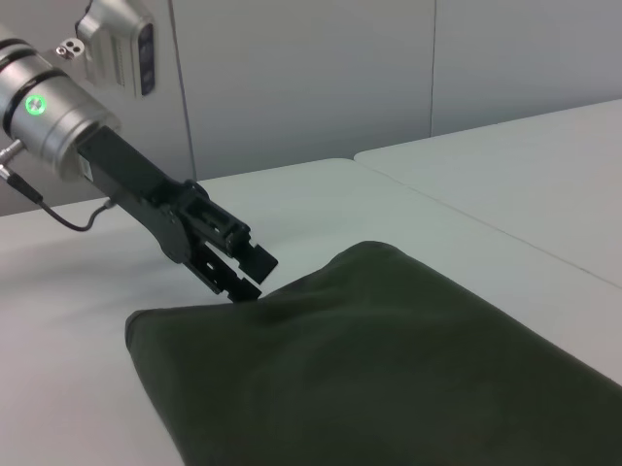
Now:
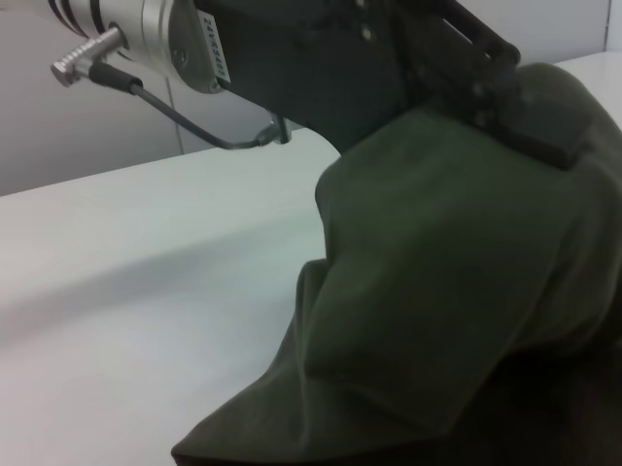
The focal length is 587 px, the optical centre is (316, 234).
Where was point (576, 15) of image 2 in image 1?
[606, 59]
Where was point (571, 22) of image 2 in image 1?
[600, 66]
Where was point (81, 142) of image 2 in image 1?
hidden
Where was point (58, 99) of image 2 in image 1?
hidden
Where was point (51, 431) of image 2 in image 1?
out of view
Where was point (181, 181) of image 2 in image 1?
hidden
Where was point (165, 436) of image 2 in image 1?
out of view
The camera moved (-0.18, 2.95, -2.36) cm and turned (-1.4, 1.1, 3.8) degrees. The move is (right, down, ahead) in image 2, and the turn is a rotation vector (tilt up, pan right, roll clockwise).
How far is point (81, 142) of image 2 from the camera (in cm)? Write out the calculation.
In image 1: hidden, so can't triangulate
Depth ≈ 84.8 cm
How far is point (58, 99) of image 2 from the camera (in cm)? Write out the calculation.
In image 1: hidden, so can't triangulate
Depth ≈ 81.9 cm
